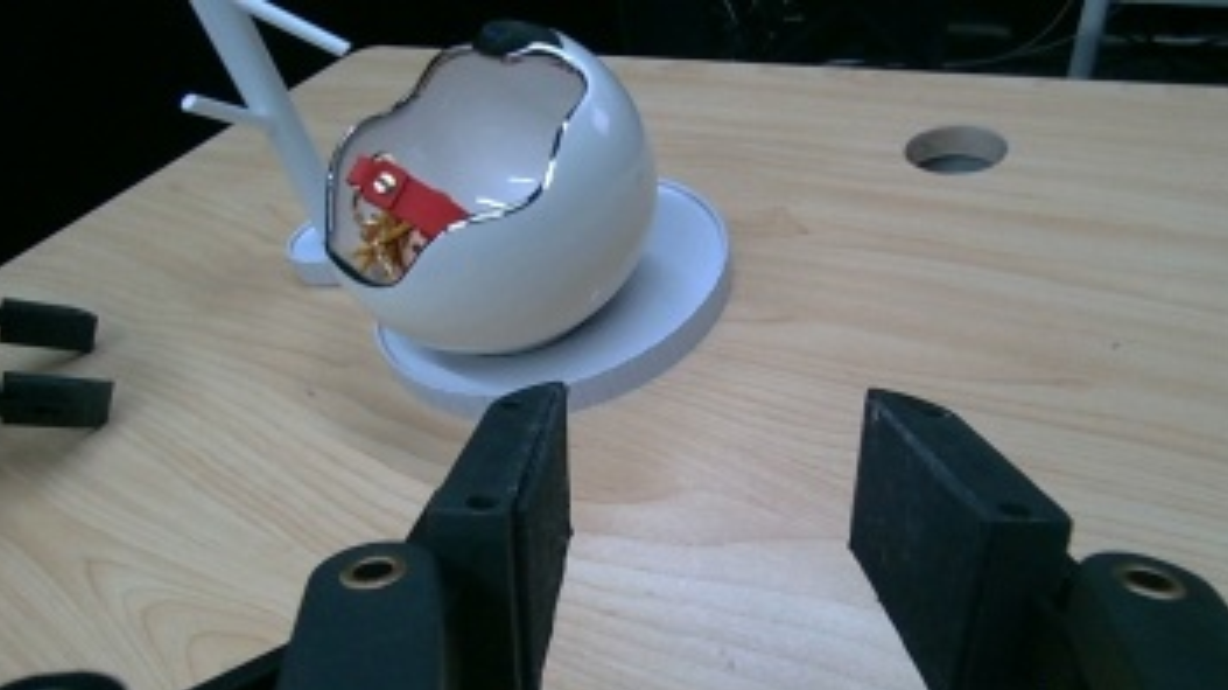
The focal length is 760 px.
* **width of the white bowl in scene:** 121 mm
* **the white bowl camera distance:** 338 mm
